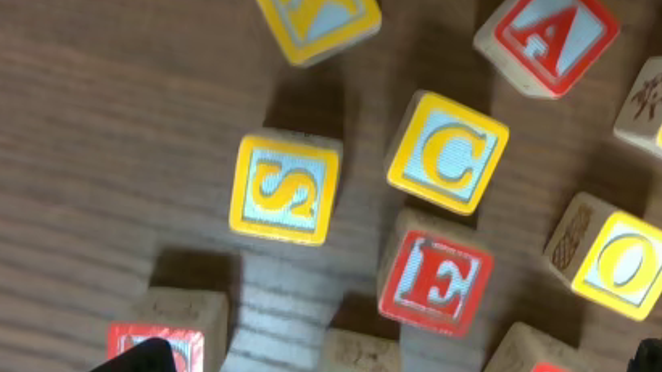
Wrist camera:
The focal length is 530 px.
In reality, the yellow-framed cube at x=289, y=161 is 0.030 metres wide.
